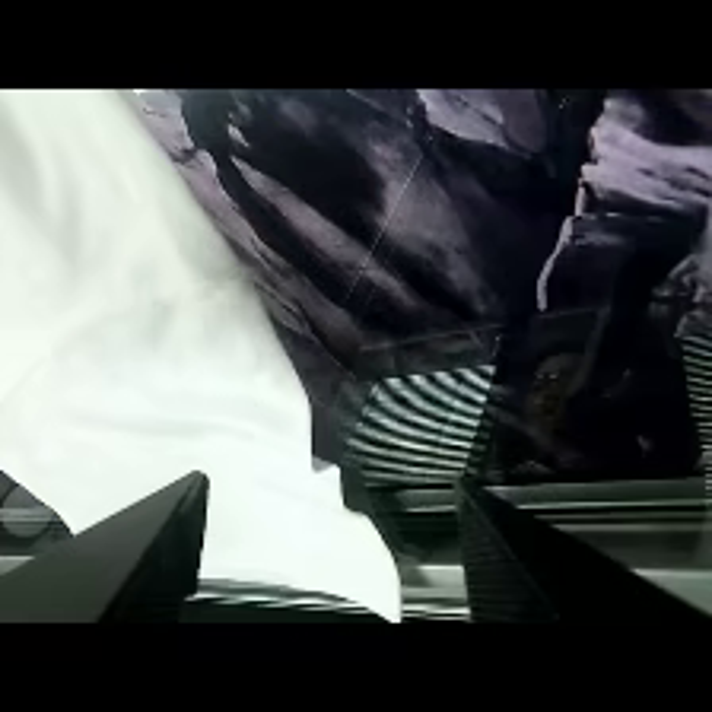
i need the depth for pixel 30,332 32.2cm.
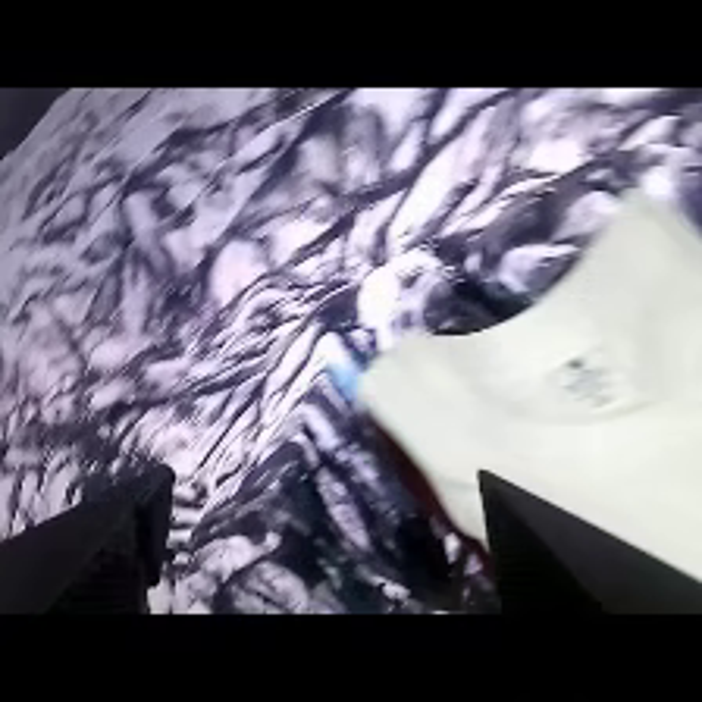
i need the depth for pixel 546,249 41.7cm.
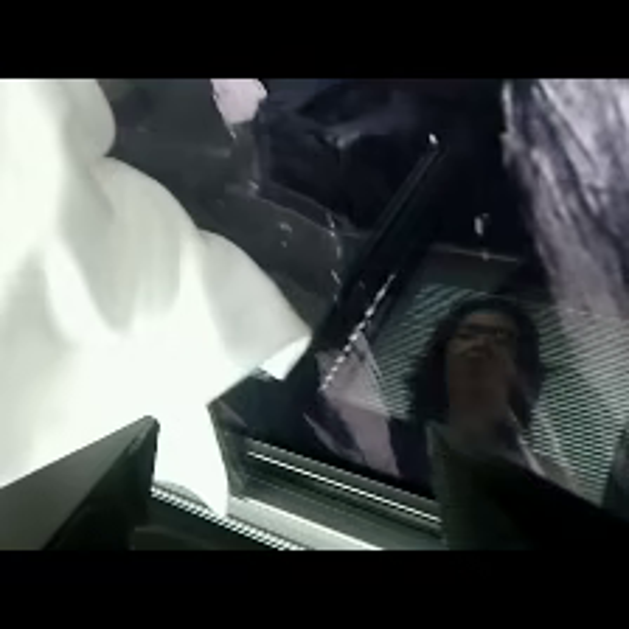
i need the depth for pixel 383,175 17.5cm.
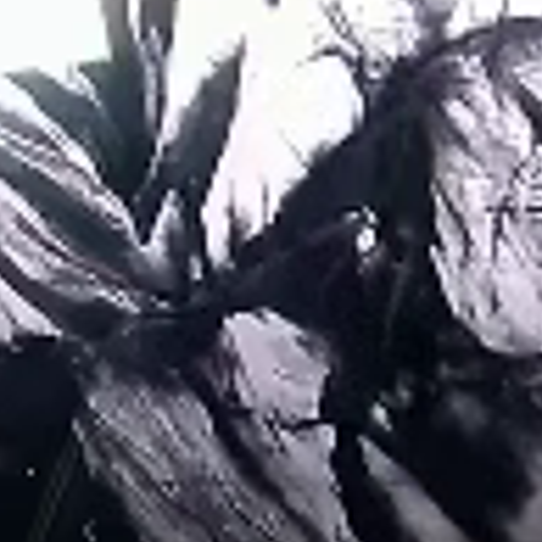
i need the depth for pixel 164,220 32.0cm.
